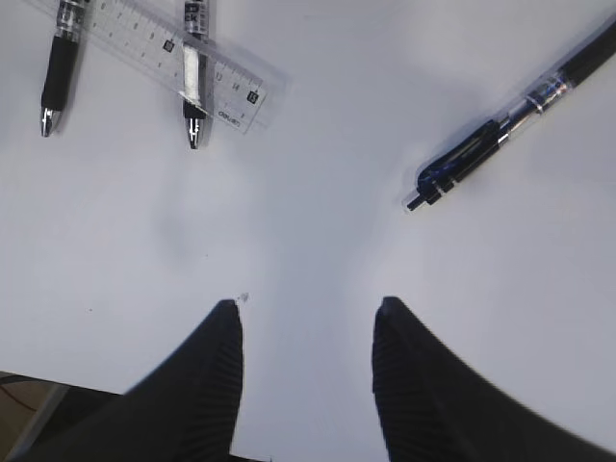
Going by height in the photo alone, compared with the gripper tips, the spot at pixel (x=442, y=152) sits higher.
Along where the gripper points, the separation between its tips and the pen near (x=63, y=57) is 6.5 inches.
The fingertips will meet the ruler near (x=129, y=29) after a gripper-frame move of 3.4 inches left, 2.3 inches up and 6.3 inches forward.
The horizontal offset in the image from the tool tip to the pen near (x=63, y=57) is 4.9 inches left.
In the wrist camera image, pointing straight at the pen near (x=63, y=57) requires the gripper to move up.
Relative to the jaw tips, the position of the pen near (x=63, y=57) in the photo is higher.
